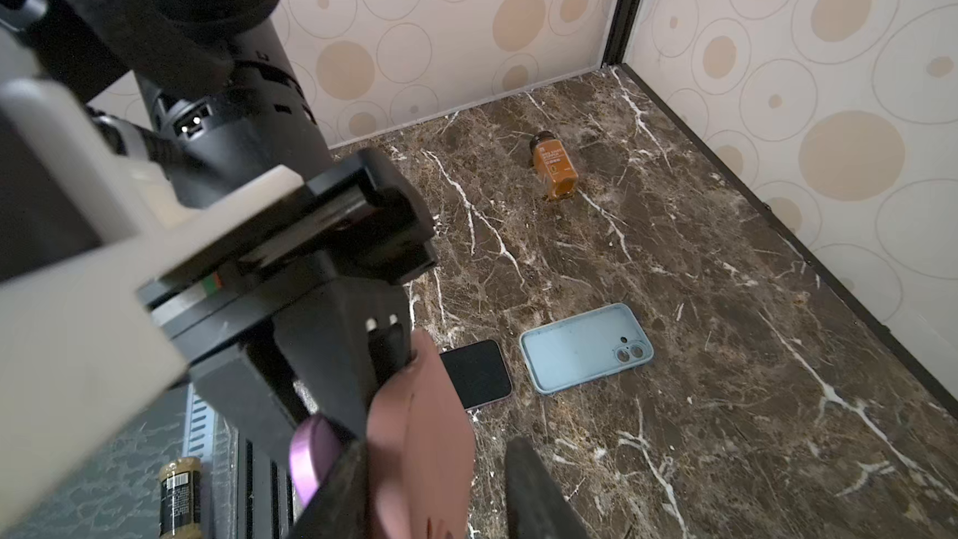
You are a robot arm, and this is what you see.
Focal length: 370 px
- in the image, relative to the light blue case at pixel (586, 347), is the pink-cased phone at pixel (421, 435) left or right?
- Left
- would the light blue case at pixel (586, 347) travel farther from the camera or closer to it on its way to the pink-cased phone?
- Closer
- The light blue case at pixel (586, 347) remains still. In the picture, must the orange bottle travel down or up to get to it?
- Down
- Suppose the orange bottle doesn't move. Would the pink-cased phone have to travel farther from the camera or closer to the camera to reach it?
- Farther
